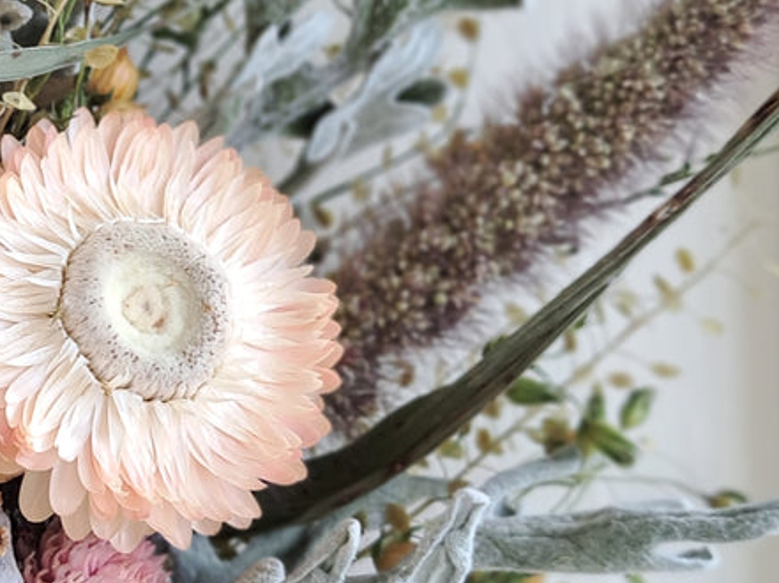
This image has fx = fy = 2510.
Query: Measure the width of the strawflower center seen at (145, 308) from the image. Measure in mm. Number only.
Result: 20
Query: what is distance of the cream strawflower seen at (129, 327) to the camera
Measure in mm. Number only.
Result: 269
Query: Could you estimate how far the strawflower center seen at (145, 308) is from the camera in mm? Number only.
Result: 270
